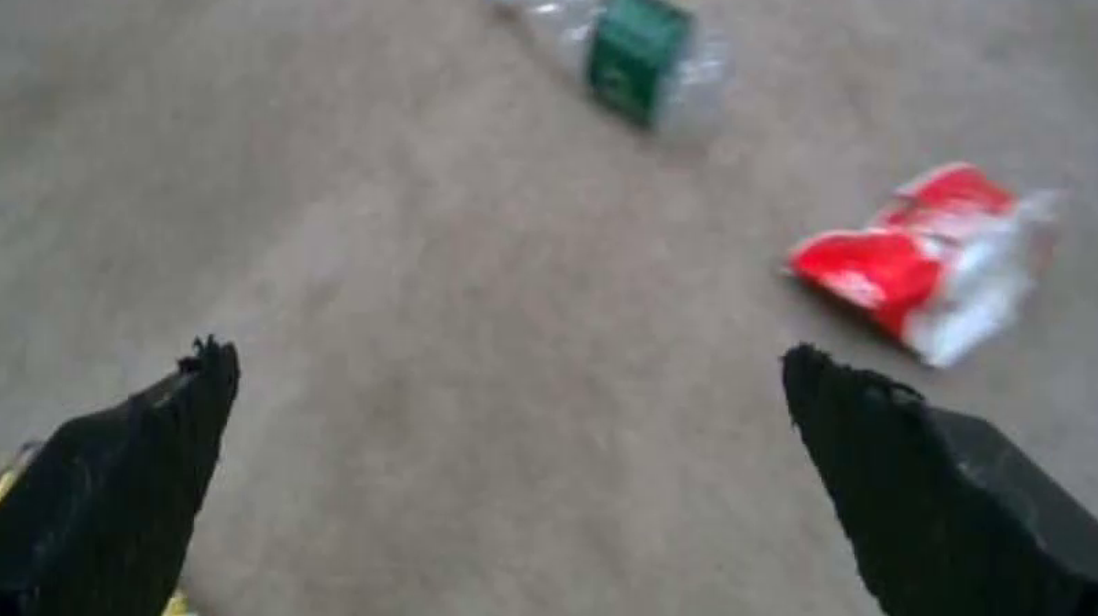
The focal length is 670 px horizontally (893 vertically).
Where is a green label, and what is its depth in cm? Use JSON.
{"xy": [644, 32], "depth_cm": 43.9}
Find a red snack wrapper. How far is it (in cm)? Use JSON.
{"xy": [947, 266], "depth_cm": 39.9}
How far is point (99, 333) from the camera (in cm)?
39.7
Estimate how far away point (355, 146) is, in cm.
46.1
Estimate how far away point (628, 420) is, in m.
0.395
